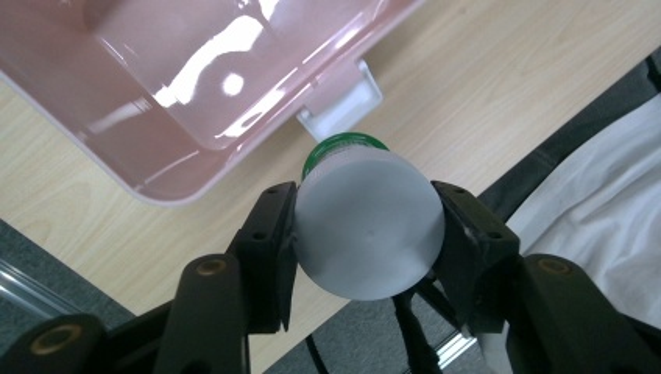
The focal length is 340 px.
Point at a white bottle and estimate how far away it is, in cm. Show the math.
Position in the image: (366, 229)
Endpoints: (321, 287), (405, 160)
Size in the image = sqrt((405 - 321)^2 + (287 - 160)^2) = 152 px
Actual size: about 4.1 cm
Distance from the camera = focal length * actual size / size in the image = 340 * 4.1 / 152 = 9.2 cm
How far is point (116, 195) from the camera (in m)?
0.284
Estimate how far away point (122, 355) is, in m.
0.061
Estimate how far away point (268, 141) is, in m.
0.292
